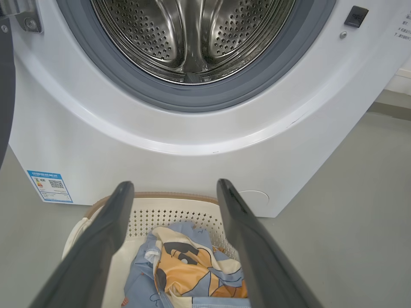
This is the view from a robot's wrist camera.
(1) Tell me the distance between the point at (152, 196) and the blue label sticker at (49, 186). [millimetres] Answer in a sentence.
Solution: The distance separating the point at (152, 196) and the blue label sticker at (49, 186) is roughly 223 mm.
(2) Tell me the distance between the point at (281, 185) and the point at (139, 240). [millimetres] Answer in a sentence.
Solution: The distance separating the point at (281, 185) and the point at (139, 240) is roughly 330 mm.
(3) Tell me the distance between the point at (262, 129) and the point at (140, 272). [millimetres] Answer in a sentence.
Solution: The distance separating the point at (262, 129) and the point at (140, 272) is roughly 337 mm.
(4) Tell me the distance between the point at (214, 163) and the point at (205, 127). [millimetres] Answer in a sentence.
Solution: The distance separating the point at (214, 163) and the point at (205, 127) is roughly 76 mm.
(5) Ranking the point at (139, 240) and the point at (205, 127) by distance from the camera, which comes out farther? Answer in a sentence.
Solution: Ranking the point at (139, 240) and the point at (205, 127) by depth, the farther comes out as the point at (139, 240).
